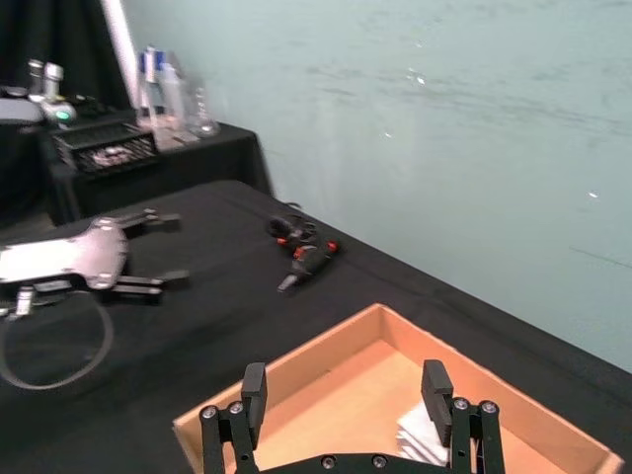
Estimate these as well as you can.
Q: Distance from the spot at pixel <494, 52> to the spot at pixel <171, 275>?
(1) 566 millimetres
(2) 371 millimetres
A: 1
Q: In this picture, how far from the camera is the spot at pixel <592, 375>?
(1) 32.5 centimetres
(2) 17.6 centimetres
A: 1
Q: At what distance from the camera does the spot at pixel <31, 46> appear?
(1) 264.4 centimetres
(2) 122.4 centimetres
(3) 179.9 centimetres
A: 3
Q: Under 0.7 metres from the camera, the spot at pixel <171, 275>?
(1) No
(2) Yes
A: 2
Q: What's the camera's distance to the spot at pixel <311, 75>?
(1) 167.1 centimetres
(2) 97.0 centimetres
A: 2
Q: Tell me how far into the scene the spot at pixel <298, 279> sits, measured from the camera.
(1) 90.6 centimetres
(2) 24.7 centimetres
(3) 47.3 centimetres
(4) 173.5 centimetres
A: 3
